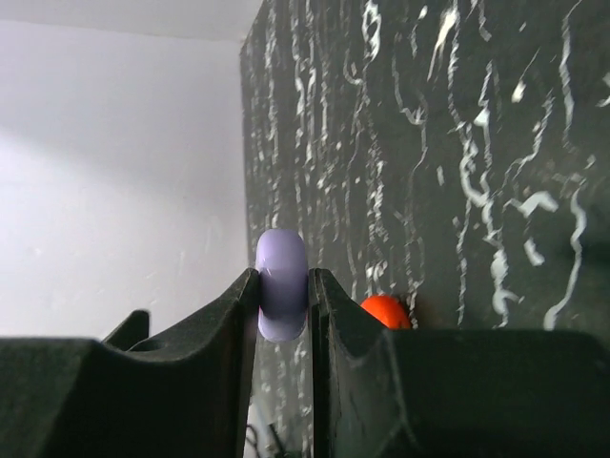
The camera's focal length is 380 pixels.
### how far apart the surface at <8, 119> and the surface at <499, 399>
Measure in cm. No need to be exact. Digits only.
90

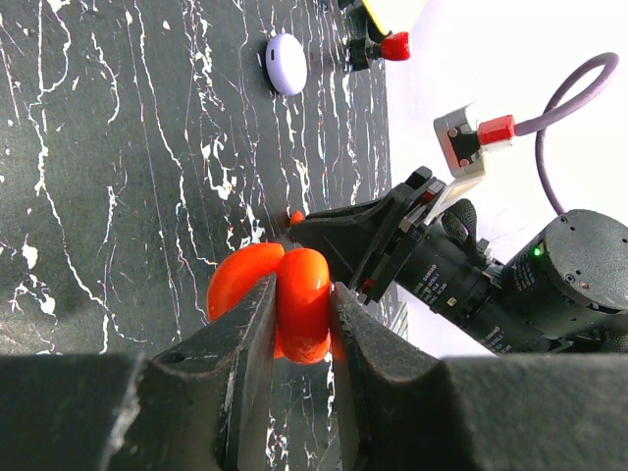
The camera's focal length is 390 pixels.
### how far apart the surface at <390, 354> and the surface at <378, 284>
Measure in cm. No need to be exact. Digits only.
21

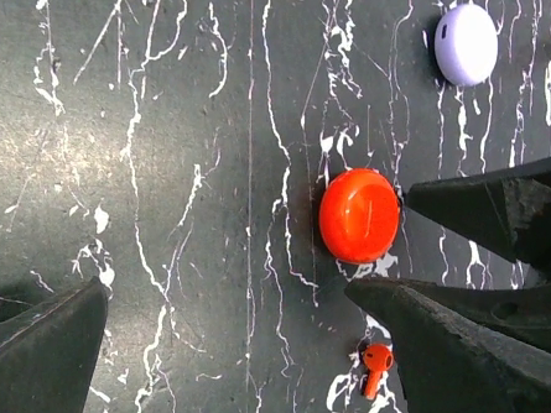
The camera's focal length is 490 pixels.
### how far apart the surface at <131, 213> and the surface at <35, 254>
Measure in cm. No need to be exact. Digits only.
4

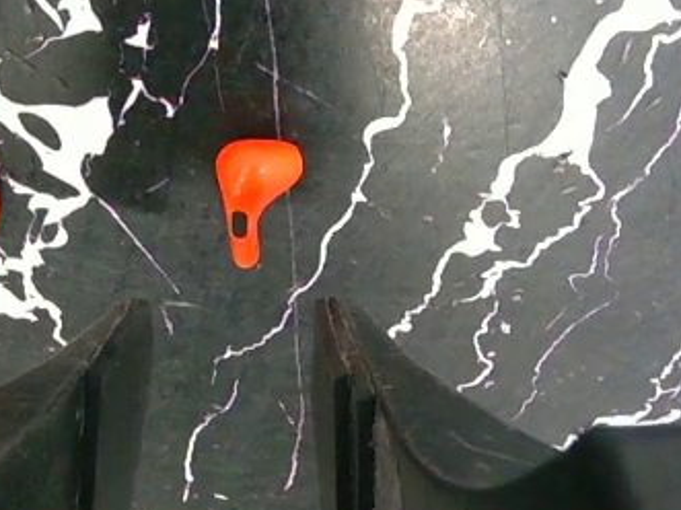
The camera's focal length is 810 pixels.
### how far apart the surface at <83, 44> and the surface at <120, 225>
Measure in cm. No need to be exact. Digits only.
4

